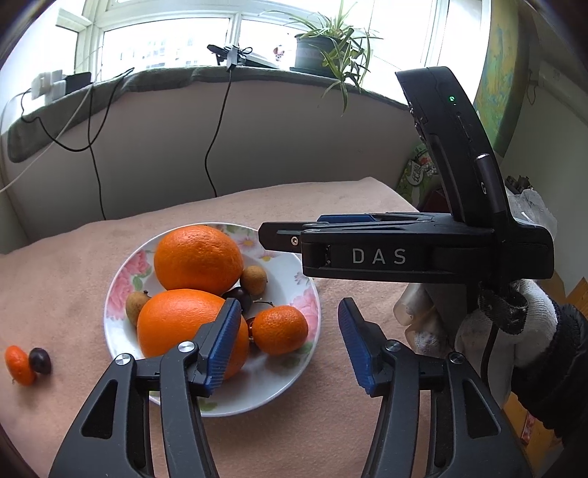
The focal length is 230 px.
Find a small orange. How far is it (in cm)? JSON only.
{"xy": [278, 329], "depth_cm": 13.0}
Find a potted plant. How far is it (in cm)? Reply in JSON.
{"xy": [340, 53], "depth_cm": 31.4}
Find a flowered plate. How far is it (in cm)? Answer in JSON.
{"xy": [264, 375], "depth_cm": 13.4}
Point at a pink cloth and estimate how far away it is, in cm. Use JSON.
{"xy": [315, 430], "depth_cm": 12.0}
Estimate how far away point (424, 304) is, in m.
0.100
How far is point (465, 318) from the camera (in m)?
0.076
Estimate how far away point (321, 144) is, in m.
0.503
